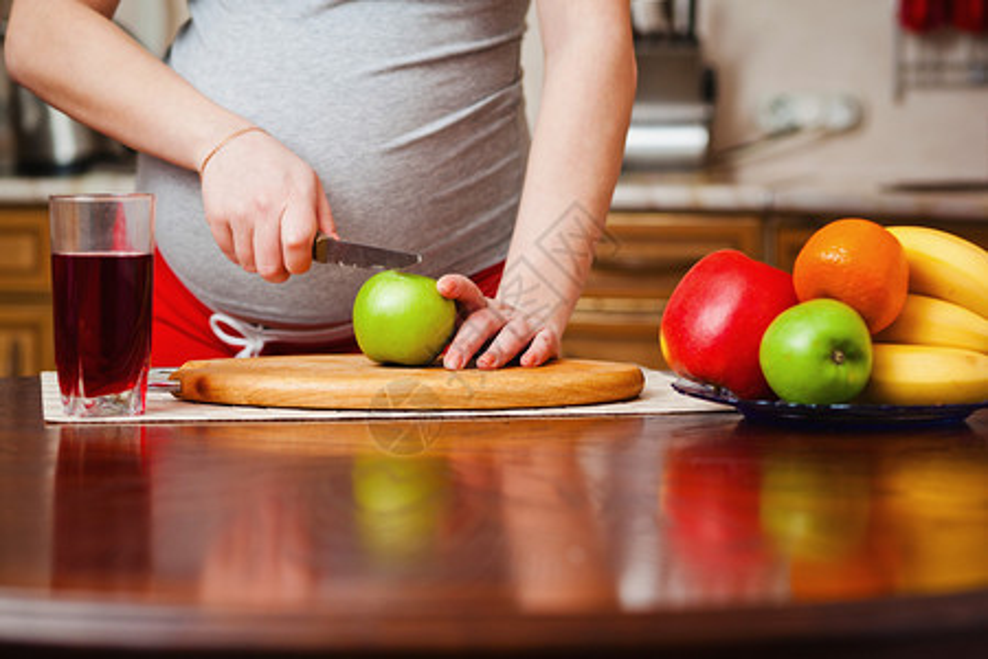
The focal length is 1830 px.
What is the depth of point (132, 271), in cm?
123.1
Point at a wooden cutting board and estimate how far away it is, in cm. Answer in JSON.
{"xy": [400, 385], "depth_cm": 129.1}
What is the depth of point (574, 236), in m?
1.52
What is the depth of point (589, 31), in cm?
154.4
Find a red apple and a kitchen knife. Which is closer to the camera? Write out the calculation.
Red apple: at (725, 321), depth ≈ 124.2 cm
Kitchen knife: at (358, 253), depth ≈ 139.3 cm
Comparison: 124.2 < 139.3
Answer: red apple
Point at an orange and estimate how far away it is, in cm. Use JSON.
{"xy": [855, 269], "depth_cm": 120.7}
